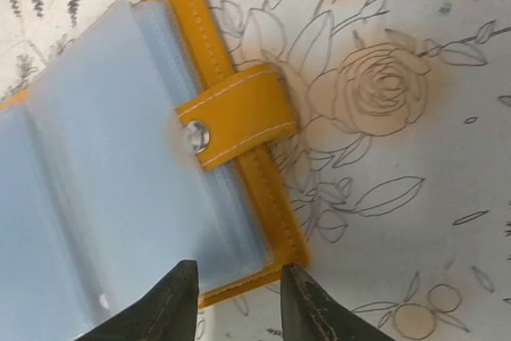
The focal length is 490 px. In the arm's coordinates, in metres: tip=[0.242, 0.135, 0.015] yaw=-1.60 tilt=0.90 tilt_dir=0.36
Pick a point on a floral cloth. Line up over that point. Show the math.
Floral cloth: at (499, 163)
Spot straight below the gripper: (241, 272)
Gap right in the image: about 0.071 m
Gap up in the image: about 0.032 m
Image right, in the arm's axes = (cos(yaw), sin(yaw)) = (cos(-1.60), sin(-1.60)) = (-0.029, -1.000)
Image up, in the arm's axes = (-sin(yaw), cos(yaw)) = (1.000, -0.029)
Move = gap right * image right + gap up * image up = 0.071 * (-0.029, -1.000) + 0.032 * (1.000, -0.029) = (0.030, -0.072) m
Target = tip + move = (0.242, 0.135) + (0.030, -0.072) = (0.272, 0.063) m
Distance to move = sqrt(0.030^2 + (-0.072)^2) = 0.078 m
Lined up before the move (within 0.02 m)? 0.078 >= 0.02, so no
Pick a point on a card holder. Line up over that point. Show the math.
Card holder: at (110, 180)
Spot straight below the gripper: (241, 272)
Gap right in the image: about -0.049 m
Gap up in the image: about 0.029 m
Image right, in the arm's axes = (cos(yaw), sin(yaw)) = (cos(-1.60), sin(-1.60)) = (-0.029, -1.000)
Image up, in the arm's axes = (-sin(yaw), cos(yaw)) = (1.000, -0.029)
Move = gap right * image right + gap up * image up = -0.049 * (-0.029, -1.000) + 0.029 * (1.000, -0.029) = (0.030, 0.048) m
Target = tip + move = (0.242, 0.135) + (0.030, 0.048) = (0.272, 0.183) m
Distance to move = sqrt(0.030^2 + 0.048^2) = 0.057 m
Lined up before the move (within 0.02 m)? 0.057 >= 0.02, so no
